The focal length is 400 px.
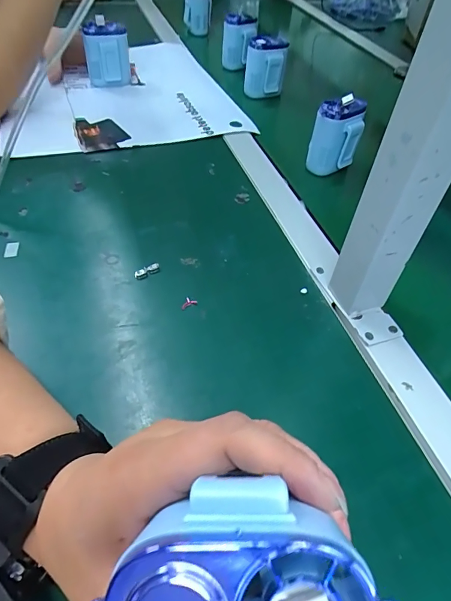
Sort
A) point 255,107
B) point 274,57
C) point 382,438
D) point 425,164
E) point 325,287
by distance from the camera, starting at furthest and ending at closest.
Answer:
point 255,107 → point 274,57 → point 325,287 → point 382,438 → point 425,164

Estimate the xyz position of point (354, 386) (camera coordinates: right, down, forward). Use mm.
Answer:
(101, 68, 313)

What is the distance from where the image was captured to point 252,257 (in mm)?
410

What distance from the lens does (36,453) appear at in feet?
0.628

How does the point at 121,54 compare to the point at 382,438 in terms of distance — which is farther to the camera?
the point at 121,54

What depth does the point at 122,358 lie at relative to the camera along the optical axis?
1.038 ft

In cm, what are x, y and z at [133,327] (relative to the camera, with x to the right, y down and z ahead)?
(-7.8, 2.3, 33.7)

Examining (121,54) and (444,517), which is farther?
(121,54)

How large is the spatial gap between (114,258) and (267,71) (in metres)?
0.440

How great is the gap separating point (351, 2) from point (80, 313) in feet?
3.621

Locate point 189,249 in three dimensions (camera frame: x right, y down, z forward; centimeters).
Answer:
(-3.6, -5.2, 40.7)

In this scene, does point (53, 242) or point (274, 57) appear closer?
point (53, 242)

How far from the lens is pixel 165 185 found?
1.531 ft

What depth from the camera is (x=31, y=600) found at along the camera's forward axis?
0.188m

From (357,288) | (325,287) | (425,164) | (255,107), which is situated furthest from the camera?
(255,107)

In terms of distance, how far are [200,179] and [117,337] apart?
0.249 m

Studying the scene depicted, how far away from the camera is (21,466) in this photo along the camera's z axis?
18.4 centimetres

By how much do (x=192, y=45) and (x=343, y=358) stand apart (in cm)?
89.2

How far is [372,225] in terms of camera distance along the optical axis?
0.298m

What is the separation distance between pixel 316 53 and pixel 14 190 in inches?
36.69

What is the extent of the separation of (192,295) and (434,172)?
21.3cm

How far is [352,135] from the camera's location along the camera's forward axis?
485mm

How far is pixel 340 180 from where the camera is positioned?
0.518 metres
